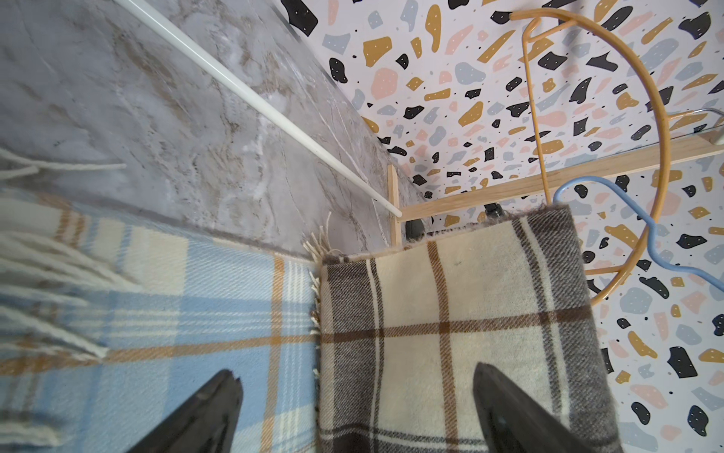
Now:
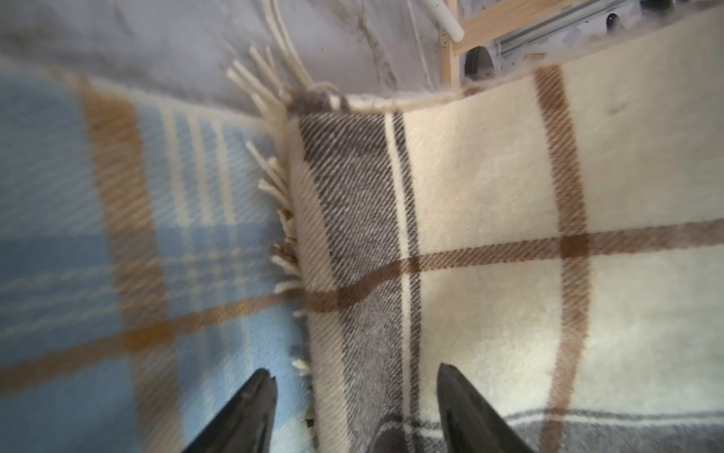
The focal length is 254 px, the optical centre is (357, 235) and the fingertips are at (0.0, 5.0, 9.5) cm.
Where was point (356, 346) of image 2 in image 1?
[341, 364]
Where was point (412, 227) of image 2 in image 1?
[380, 312]
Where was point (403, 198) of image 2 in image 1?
[376, 297]
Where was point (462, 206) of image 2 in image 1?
[401, 303]
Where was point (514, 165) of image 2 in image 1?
[421, 284]
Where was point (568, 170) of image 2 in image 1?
[442, 289]
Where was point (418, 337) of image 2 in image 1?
[381, 376]
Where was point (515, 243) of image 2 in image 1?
[423, 324]
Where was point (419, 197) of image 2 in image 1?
[384, 297]
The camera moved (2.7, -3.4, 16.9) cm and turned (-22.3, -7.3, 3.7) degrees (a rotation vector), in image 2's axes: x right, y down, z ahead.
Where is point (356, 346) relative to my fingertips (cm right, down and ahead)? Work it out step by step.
In image 1: (341, 364)
Lens distortion: small, but non-square pixels can throw off triangulation
Depth ≈ 11.7 cm
Right of the camera ≈ -0.1 cm
Down from the camera ≈ 4.8 cm
Offset = (right, down, depth) - fingertips = (-0.1, 4.8, 11.7) - (0.0, 5.0, 9.5) = (-0.1, -0.2, 2.2) cm
Would closing now pinch that exact spot? no
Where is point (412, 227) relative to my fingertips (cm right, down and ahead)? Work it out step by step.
In image 1: (380, 312)
Lens distortion: small, but non-square pixels can throw off triangulation
Depth ≈ 12.3 cm
Right of the camera = (x - centre x) × depth / focal length = (412 - 357) × 12.3 / 254 = 2.7 cm
Down from the camera = (y - centre y) × depth / focal length = (227 - 235) × 12.3 / 254 = -0.4 cm
Offset = (right, down, depth) - fingertips = (2.7, -0.4, 12.3) - (0.0, 5.0, 9.5) = (2.7, -5.4, 2.8) cm
Would closing now pinch that exact spot? no
